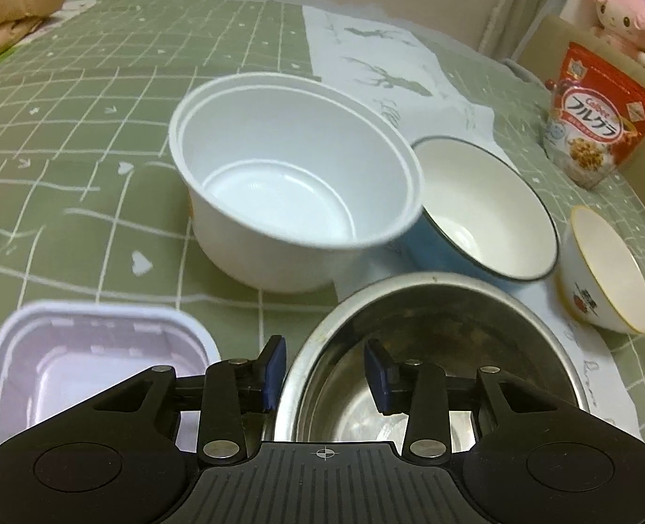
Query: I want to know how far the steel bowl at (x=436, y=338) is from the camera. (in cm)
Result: 18.1 centimeters.
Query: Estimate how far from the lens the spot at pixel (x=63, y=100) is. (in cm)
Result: 27.6 centimeters.
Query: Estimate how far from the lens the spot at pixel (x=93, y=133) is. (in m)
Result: 0.253 meters.
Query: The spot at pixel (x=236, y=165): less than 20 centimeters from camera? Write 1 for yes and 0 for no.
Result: 0
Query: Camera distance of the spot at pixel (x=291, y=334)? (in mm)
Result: 198 millimeters.
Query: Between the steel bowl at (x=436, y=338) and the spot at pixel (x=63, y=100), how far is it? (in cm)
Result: 41.9 centimeters.
